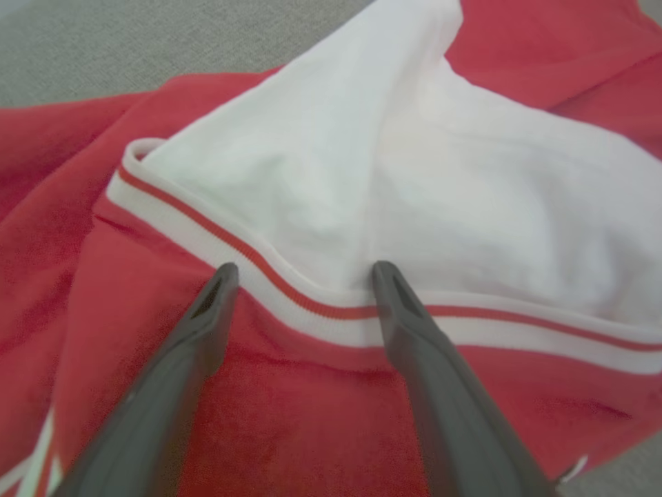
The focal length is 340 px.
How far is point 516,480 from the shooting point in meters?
0.06

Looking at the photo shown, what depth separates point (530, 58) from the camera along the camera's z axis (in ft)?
0.56

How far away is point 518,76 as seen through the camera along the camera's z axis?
0.17m

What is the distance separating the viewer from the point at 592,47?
0.571 ft

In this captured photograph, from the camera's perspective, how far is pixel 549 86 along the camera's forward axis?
6.58 inches

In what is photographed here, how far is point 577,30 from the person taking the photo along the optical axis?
173 mm

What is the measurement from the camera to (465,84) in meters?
0.16
